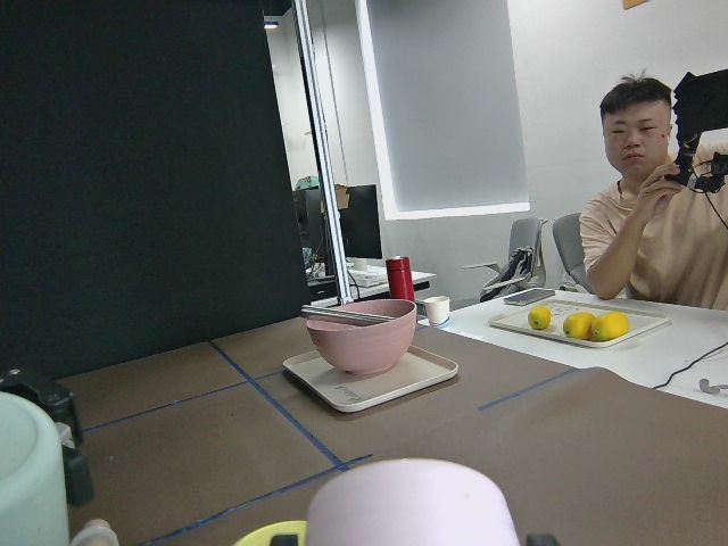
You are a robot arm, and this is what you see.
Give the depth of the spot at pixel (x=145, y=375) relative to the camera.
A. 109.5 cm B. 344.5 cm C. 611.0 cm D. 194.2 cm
A
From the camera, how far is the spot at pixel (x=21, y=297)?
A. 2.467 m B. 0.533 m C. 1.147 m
C
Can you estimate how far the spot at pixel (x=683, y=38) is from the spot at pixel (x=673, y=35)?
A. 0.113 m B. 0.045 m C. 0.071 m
B
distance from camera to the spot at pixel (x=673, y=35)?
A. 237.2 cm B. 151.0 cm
A
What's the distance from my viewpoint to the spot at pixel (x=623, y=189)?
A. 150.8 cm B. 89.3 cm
A
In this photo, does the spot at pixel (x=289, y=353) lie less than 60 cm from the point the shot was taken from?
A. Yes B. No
B
